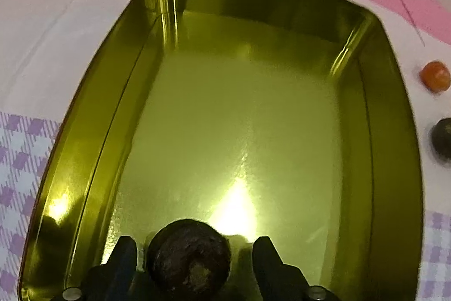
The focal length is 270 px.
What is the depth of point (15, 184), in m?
0.151
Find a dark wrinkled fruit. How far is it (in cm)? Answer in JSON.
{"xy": [190, 263], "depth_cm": 11.0}
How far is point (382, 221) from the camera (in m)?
0.128
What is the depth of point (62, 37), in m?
0.195
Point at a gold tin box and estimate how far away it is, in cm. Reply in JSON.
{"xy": [399, 149], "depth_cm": 12.0}
